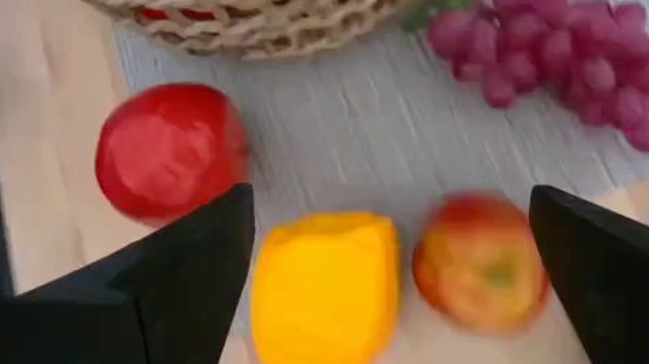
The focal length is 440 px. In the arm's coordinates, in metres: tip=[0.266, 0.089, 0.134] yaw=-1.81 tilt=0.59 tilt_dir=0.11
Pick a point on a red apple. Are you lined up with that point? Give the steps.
Red apple: at (480, 277)
Where the gripper would land: (434, 208)
Offset right in the picture ≈ 0.021 m
Offset up in the picture ≈ -0.031 m
Picture right, in the arm's axes = (cos(yaw), sin(yaw)) = (cos(-1.81), sin(-1.81)) = (-0.237, -0.972)
Picture up, in the arm's axes = (-sin(yaw), cos(yaw)) = (0.972, -0.237)
Move = offset right × picture right + offset up × picture up = 0.021 × (-0.237, -0.972) + (-0.031) × (0.972, -0.237) = (-0.035, -0.013) m
New position = tip + move = (0.266, 0.089) + (-0.035, -0.013) = (0.231, 0.076) m
Distance to move = √((-0.035)² + (-0.013)²) = 0.037 m
Lined up (within 0.02 m)? 0.037 ≥ 0.02, so no
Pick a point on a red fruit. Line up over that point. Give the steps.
Red fruit: at (172, 142)
Where the gripper would land: (434, 208)
Offset right in the picture ≈ -0.118 m
Offset up in the picture ≈ 0.030 m
Picture right, in the arm's axes = (cos(yaw), sin(yaw)) = (cos(-1.81), sin(-1.81)) = (-0.237, -0.972)
Picture up, in the arm's axes = (-sin(yaw), cos(yaw)) = (0.972, -0.237)
Move = offset right × picture right + offset up × picture up = -0.118 × (-0.237, -0.972) + 0.030 × (0.972, -0.237) = (0.057, 0.108) m
New position = tip + move = (0.266, 0.089) + (0.057, 0.108) = (0.323, 0.197) m
Distance to move = √(0.057² + 0.108²) = 0.122 m
Lined up to begin with (within 0.02 m)? 0.122 ≥ 0.02, so no
